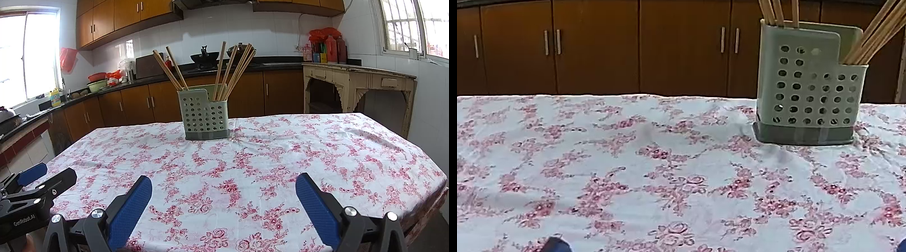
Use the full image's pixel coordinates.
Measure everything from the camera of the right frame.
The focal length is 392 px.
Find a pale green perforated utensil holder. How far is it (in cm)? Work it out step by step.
Position in the image: (811, 85)
Endpoints: (758, 80), (862, 87)
Size in pixels = √((862 − 758)² + (87 − 80)²) = 104 px
Real size ≈ 13.1 cm
Depth = focal length × real size / size in pixels = 392 × 13.1 / 104 = 49.4 cm
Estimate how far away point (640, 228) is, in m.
0.32
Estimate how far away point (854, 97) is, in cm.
47.2
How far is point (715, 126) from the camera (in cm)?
52.0
